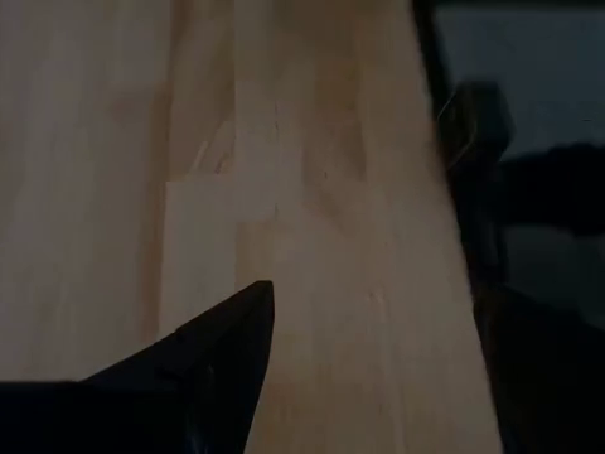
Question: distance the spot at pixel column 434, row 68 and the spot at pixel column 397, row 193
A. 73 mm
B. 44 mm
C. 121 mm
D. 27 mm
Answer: C.

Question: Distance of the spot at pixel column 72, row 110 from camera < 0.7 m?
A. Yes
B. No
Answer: A.

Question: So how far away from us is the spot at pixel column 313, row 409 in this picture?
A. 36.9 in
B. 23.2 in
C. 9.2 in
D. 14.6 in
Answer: C.

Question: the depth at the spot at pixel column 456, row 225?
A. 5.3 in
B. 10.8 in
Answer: B.

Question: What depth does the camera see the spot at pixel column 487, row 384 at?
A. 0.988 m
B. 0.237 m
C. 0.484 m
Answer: B.

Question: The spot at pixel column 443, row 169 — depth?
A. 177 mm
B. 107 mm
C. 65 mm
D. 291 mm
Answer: D.

